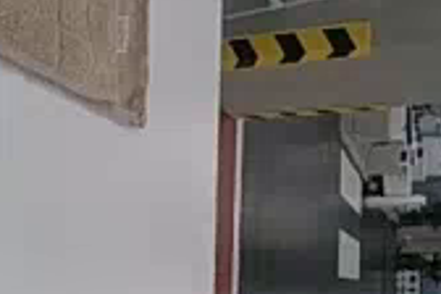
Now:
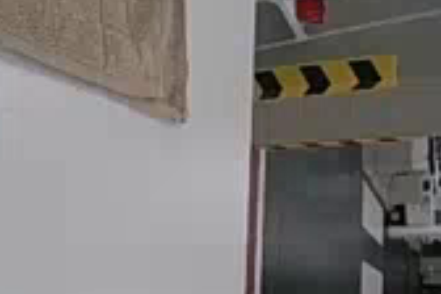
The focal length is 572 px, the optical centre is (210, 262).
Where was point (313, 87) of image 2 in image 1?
[288, 56]
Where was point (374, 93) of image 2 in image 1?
[348, 61]
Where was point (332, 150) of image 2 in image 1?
[310, 120]
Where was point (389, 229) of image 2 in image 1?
[367, 199]
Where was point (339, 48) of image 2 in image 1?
[314, 16]
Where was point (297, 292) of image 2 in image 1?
[276, 263]
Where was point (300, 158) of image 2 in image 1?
[278, 128]
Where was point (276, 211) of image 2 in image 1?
[254, 181]
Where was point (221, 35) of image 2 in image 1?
[188, 1]
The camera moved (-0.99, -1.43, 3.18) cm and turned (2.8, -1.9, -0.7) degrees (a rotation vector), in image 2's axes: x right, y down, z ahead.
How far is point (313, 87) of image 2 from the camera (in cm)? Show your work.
Same point in image 1: (288, 56)
Lens distortion: small
Without the rotation = (288, 56) rotated by (-2.8, 1.9, 0.7) degrees = (308, 87)
Parallax in x = 308 - 313 = -5 px, too small to triangulate
Depth: about 223.4 cm
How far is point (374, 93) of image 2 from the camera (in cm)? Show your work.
Same point in image 1: (348, 61)
Lens distortion: small
Without the rotation = (348, 61) rotated by (-2.8, 1.9, 0.7) degrees = (368, 92)
Parallax in x = 368 - 374 = -6 px, too small to triangulate
Depth: about 227.3 cm
